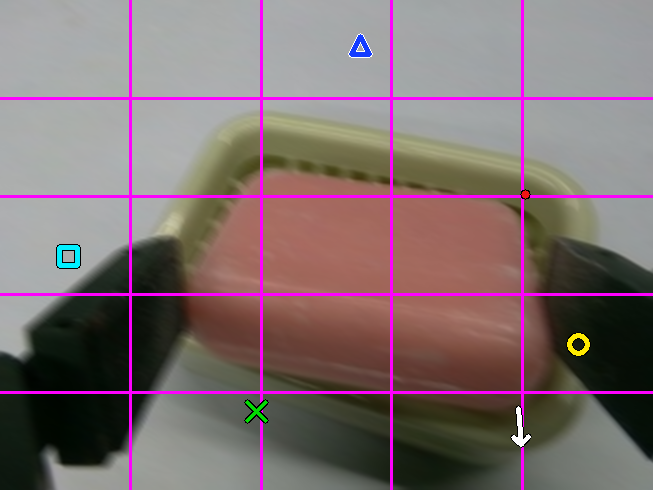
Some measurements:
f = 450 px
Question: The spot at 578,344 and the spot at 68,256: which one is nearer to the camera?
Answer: The spot at 578,344.

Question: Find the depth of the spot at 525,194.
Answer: 135 mm.

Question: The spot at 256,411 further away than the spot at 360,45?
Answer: No.

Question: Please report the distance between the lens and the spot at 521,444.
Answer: 100 mm.

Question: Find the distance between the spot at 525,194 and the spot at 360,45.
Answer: 121 mm.

